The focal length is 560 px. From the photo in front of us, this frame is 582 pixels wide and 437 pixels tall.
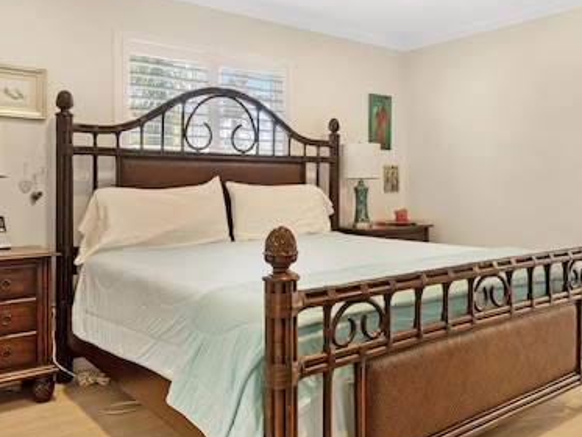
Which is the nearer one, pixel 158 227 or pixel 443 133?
pixel 158 227

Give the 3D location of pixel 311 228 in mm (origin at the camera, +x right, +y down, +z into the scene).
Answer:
(153, 69, 4019)

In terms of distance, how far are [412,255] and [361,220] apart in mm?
1644

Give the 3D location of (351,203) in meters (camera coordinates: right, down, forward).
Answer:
(0.54, -0.13, 4.84)

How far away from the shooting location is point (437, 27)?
463 centimetres

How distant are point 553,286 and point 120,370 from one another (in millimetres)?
2033

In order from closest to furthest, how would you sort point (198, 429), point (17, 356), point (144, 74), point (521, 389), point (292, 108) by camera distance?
point (198, 429)
point (521, 389)
point (17, 356)
point (144, 74)
point (292, 108)

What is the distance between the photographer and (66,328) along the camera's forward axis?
134 inches

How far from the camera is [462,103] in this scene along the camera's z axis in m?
4.57

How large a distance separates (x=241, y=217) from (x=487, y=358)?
78.6 inches

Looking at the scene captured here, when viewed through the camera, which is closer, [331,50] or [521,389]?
[521,389]

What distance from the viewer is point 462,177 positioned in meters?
4.62

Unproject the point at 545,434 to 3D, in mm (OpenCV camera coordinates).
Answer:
(1132, 959, 2449)

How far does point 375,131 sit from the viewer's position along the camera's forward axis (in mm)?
4957

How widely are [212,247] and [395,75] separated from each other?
2.71m

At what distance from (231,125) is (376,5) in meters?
1.43

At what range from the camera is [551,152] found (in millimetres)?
3922

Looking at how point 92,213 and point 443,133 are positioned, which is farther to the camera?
point 443,133

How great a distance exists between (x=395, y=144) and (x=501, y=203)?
121 centimetres

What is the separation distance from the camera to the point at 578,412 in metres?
2.66

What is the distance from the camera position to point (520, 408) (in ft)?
7.47

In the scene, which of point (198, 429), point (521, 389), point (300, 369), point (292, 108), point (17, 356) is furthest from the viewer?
point (292, 108)

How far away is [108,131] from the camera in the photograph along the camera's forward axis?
3.53 metres
